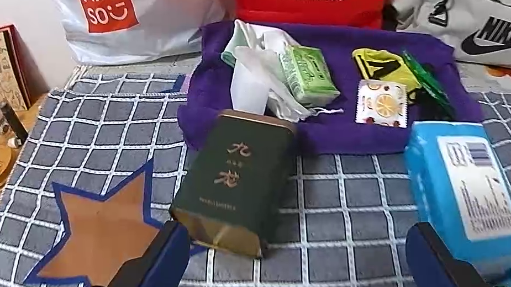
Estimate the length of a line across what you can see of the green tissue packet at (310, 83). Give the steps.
Real size ≈ 8.3 cm
Edges: (294, 46), (321, 106)
Size in pixels = √((321 - 294)² + (106 - 46)²) = 66 px
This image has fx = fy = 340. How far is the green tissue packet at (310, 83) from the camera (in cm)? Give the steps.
Depth = focal length × real size / size in pixels = 340 × 8.3 / 66 = 42.8 cm
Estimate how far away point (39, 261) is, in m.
0.254
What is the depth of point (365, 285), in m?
0.280
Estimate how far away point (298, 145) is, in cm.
36.1
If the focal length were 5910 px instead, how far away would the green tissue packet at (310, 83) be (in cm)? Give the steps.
Depth = focal length × real size / size in pixels = 5910 × 8.3 / 66 = 743.2 cm
